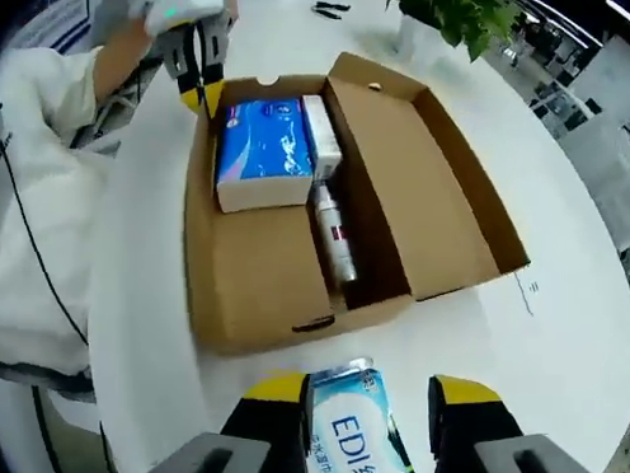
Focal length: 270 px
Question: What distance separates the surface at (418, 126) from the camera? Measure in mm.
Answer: 326 millimeters

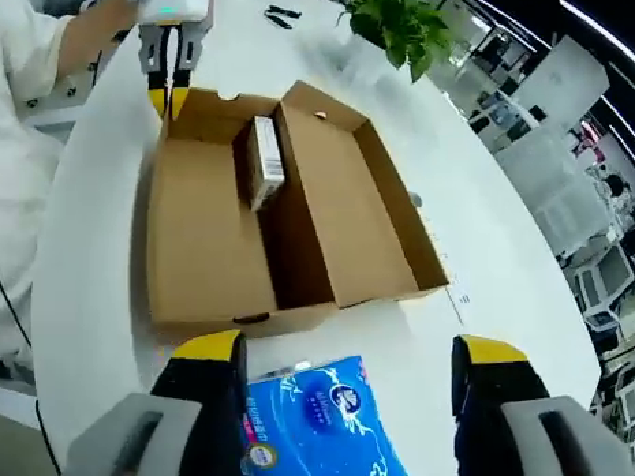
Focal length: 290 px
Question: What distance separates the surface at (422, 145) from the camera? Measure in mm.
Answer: 672 millimeters

